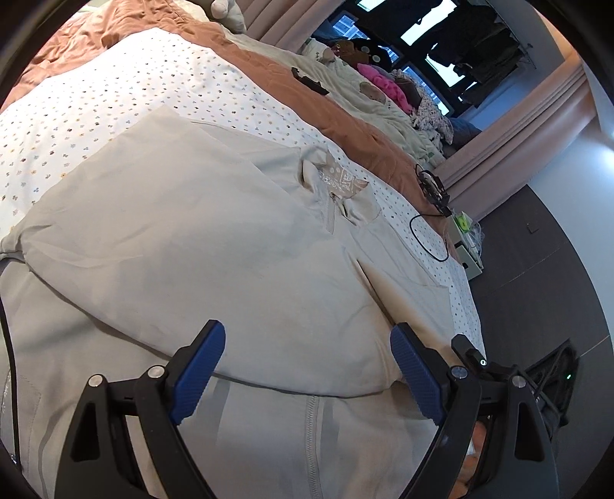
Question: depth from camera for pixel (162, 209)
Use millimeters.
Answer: 188 mm

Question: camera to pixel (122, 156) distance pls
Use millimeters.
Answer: 190 mm

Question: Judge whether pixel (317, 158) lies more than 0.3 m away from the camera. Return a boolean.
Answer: true

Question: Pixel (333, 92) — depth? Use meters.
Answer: 0.636 m

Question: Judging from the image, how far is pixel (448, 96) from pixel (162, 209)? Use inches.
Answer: 99.4 in

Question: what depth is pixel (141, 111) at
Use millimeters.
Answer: 235 mm

